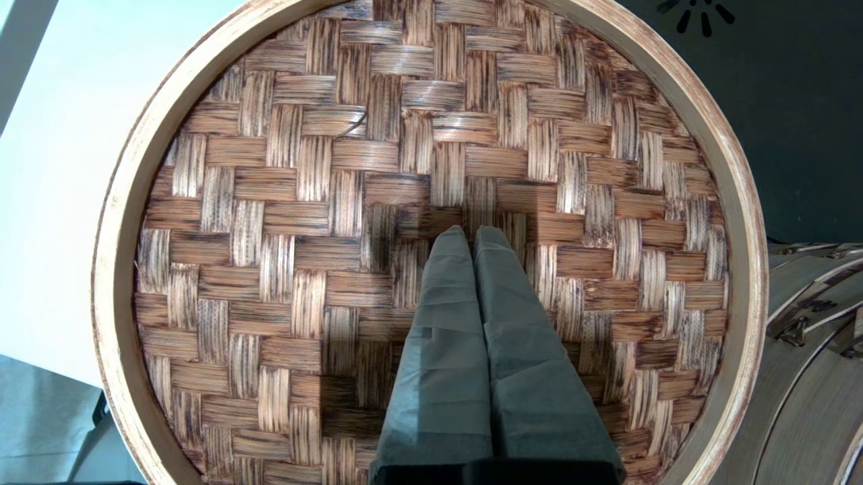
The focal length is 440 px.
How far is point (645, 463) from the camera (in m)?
0.170
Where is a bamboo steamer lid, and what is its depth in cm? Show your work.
Pixel: (296, 223)
Endpoints: (98, 241), (762, 241)
Apparent size = 762 − 98 = 664 px
True size ≈ 24.0 cm
Depth = focal length × true size / apparent size = 440 × 24.0 / 664 = 15.9 cm
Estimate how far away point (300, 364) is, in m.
0.157
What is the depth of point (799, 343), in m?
0.192
